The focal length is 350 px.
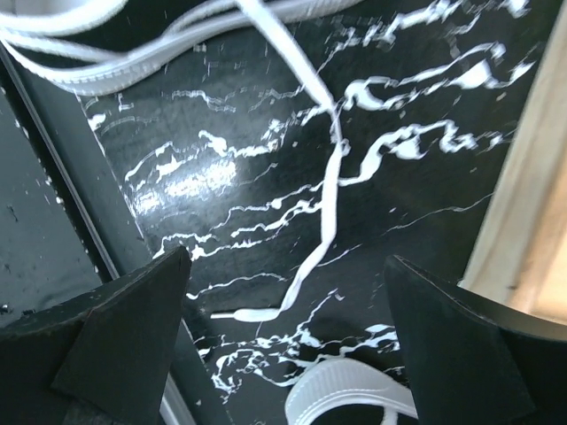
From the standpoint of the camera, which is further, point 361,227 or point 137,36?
point 361,227

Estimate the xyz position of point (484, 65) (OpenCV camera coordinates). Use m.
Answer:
(0.128, -0.099, 0.224)

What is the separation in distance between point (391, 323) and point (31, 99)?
1.014ft

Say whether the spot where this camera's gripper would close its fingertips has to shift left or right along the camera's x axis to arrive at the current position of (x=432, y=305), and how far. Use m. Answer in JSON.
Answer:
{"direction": "right", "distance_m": 0.043}

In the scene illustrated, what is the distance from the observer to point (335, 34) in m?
0.220

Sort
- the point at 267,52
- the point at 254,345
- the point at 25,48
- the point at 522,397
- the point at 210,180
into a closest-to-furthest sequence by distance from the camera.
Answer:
the point at 522,397, the point at 25,48, the point at 267,52, the point at 210,180, the point at 254,345

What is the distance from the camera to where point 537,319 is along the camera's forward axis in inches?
3.10

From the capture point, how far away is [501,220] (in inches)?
9.00

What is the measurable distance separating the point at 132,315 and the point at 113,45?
14.1 cm

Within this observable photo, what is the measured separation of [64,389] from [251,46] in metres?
0.213

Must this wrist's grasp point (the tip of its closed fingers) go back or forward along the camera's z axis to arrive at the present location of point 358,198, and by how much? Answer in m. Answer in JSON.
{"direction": "forward", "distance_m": 0.097}

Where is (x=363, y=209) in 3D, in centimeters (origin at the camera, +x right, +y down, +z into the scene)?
(5.5, -0.5, 24.8)

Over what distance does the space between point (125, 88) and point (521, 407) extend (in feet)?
0.838

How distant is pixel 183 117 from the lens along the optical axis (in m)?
0.234

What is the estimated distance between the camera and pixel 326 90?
229mm

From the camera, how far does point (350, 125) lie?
0.234 meters

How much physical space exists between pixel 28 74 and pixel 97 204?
0.098m

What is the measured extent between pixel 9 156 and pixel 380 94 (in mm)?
259

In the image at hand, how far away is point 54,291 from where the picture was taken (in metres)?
0.262

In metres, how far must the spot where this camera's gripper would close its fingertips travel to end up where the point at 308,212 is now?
0.103

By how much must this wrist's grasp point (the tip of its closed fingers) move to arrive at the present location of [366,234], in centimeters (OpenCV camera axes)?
(5.9, -0.6, 10.3)

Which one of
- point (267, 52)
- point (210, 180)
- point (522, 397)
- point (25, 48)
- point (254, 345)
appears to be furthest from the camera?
point (254, 345)

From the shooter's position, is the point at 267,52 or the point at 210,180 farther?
the point at 210,180

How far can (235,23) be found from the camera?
205 millimetres

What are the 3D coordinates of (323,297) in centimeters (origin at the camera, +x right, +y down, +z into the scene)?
(2.8, 6.2, 26.4)

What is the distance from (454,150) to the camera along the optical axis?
237 mm

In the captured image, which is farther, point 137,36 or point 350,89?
point 350,89
